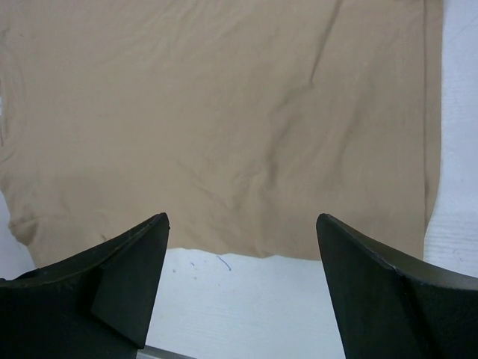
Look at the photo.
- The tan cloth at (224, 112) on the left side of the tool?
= yes
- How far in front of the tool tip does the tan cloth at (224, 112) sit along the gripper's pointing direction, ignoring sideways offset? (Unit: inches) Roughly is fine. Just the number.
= 8
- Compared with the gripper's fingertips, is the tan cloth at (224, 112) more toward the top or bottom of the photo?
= top
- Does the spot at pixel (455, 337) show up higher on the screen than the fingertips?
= no
